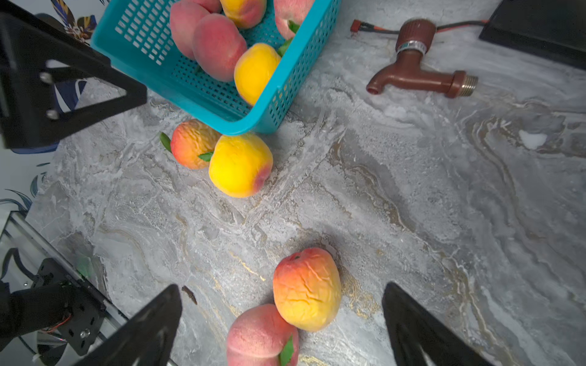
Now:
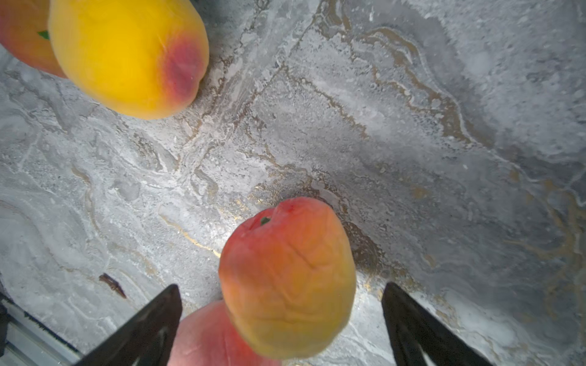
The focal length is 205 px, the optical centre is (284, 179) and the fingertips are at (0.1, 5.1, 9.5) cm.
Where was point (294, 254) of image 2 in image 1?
[312, 273]
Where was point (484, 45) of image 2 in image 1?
[407, 181]
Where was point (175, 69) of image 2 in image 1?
[258, 179]
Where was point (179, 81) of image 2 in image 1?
[259, 183]
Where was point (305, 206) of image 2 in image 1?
[318, 252]
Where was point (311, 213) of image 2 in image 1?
[322, 256]
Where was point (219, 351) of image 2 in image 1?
[270, 323]
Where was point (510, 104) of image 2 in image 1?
[421, 211]
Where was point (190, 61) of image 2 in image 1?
[265, 174]
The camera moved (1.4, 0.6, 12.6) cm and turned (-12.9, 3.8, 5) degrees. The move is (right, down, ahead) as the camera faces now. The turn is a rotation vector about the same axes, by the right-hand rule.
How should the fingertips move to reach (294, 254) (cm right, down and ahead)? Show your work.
Same point in image 1: (312, 273)
Lens distortion: small, but non-square pixels can throw off triangulation
Depth ≈ 8.3 cm
Right of the camera ≈ 0.4 cm
Down from the camera ≈ 2.8 cm
From the fingertips = (right, down, depth) − fingertips = (0.4, 2.8, 8.3) − (0.1, 5.1, 9.5) = (0.3, -2.3, -1.2) cm
Between the fingers? no
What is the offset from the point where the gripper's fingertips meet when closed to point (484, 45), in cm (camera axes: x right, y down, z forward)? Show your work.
Same point in image 1: (407, 181)
Lens distortion: small
Corrected for the turn = (407, 181) rotated by (12.9, -3.8, -5) degrees = (390, 125)
Shift in x = 390 − 484 = -94 px
Pixels from centre = 390 − 284 = 106 px
Depth = (focal length × move right − pixels from centre × move ahead) / shift = (205 × 1.4 − 106 × 12.6) / (-94) = (287 − 1335.6) / (-94) = -1048.6 / (-94) = 11.2 cm
Right of the camera ≈ 11.0 cm
Down from the camera ≈ -6.8 cm
From the fingertips = (right, down, depth) − fingertips = (11.0, -6.8, 11.2) − (0.1, 5.1, 9.5) = (10.9, -11.9, 1.7) cm
Between the fingers? no
